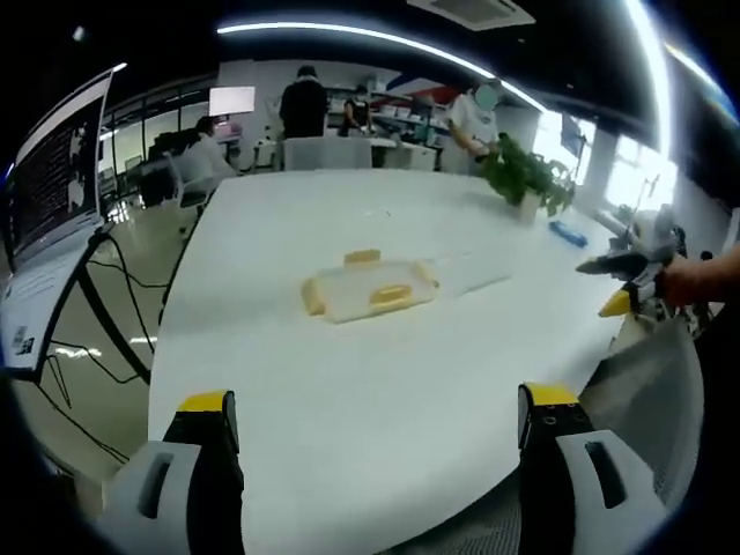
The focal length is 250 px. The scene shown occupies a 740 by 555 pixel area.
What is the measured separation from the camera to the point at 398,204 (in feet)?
2.343

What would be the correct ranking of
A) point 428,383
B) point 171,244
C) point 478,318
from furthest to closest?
1. point 171,244
2. point 478,318
3. point 428,383

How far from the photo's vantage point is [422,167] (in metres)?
3.250

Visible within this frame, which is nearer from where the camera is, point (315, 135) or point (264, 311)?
point (264, 311)

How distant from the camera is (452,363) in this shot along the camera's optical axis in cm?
27.0

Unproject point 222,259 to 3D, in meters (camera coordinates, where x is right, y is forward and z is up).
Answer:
(-0.285, 0.388, 0.033)

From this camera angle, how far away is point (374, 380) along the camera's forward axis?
24.4cm

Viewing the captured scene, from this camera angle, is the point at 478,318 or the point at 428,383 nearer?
the point at 428,383

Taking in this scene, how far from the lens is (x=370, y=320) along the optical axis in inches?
12.41

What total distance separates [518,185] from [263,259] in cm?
85.1

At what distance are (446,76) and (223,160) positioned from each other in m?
5.138

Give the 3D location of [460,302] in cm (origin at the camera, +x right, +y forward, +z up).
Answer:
(12.9, 36.5, -3.9)

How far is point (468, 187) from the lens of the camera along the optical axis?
42.98 inches

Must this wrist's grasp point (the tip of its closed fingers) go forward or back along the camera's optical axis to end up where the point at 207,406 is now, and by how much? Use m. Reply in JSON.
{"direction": "back", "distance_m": 0.049}

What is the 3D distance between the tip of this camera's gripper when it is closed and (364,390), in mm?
128

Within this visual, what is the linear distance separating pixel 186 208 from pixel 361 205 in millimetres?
1952

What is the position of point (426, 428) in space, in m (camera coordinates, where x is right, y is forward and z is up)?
(0.047, 0.203, -0.146)

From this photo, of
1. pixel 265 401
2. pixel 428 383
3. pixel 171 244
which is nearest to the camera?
pixel 265 401

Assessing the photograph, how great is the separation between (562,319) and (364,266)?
374mm

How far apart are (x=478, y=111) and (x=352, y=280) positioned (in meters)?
1.737

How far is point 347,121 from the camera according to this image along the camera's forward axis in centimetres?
365.6

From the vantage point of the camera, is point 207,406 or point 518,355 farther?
point 518,355

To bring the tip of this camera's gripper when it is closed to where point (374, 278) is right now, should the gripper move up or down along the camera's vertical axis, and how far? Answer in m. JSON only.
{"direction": "up", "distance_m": 0.049}

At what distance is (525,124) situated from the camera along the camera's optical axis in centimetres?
425.8

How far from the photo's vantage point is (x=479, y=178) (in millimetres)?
1417

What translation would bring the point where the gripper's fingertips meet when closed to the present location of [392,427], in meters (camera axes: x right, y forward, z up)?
(0.017, 0.078, -0.092)

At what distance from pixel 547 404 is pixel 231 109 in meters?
3.189
